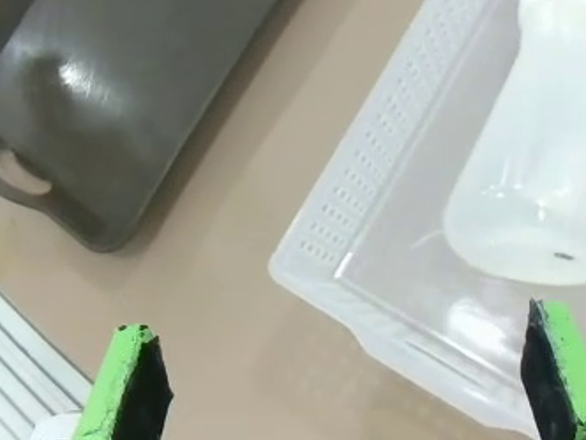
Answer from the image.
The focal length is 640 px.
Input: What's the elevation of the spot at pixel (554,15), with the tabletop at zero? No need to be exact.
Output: 52 millimeters.
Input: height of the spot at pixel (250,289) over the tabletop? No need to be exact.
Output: 0 millimeters.
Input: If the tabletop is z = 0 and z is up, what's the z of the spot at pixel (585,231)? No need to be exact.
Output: 85 millimeters.
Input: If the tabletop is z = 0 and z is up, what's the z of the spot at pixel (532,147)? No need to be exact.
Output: 72 millimeters.
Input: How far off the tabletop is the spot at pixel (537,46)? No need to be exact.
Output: 51 millimeters.
